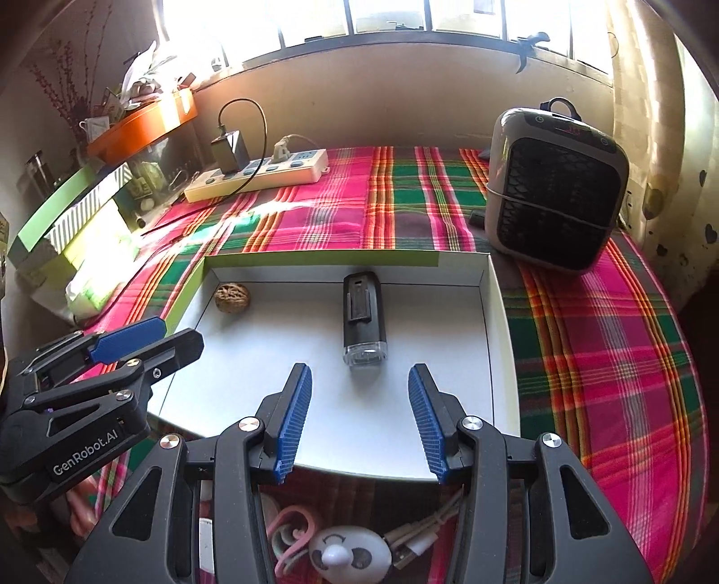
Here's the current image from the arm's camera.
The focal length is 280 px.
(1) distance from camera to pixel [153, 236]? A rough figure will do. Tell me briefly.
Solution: Pixel [153, 236] lies at roughly 0.36 m from the camera.
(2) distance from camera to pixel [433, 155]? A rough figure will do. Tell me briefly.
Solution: Pixel [433, 155] lies at roughly 0.39 m from the camera.
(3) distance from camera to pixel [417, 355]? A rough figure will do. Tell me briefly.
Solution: Pixel [417, 355] lies at roughly 0.18 m from the camera.
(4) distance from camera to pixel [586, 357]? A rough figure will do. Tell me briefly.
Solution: Pixel [586, 357] lies at roughly 0.15 m from the camera.
